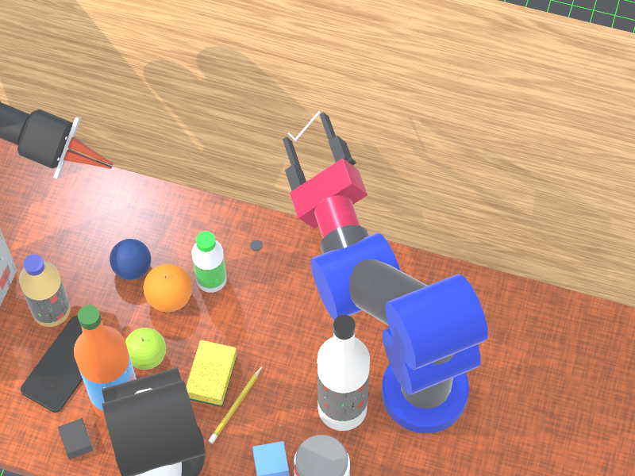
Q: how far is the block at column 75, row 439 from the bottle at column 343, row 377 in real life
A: 0.4 m.
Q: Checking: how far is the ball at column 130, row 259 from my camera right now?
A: 2.3 m.
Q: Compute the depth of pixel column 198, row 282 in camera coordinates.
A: 2.4 m.
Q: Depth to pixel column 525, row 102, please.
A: 2.4 m.
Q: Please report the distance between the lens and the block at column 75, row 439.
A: 2.2 m.
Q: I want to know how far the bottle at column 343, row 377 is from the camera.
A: 2.1 m.
